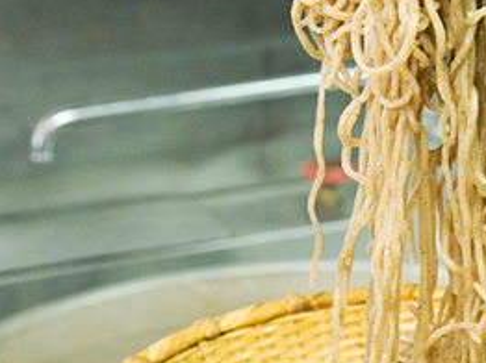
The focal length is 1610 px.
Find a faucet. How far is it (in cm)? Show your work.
Pixel: (166, 102)
Edges: (32, 132), (318, 76)
Size in pixels = sqrt((318 - 32)^2 + (132 - 76)^2) = 291 px
Actual size: about 18.0 cm
Depth = focal length * actual size / size in pixels = 1610 * 18.0 / 291 = 99.6 cm
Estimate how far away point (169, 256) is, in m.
0.989
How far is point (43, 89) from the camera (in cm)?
95.7
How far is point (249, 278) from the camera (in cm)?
90.8
